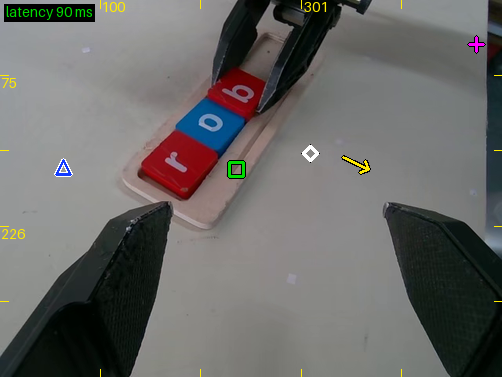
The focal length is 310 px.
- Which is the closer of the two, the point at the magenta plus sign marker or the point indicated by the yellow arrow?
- The point indicated by the yellow arrow.
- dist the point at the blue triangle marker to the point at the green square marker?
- Roughly 92 mm.
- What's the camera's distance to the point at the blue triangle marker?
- Roughly 163 mm.
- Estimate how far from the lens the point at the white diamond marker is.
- Roughly 189 mm.
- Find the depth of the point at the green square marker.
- Roughly 174 mm.
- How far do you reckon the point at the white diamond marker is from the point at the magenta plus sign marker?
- Roughly 216 mm.
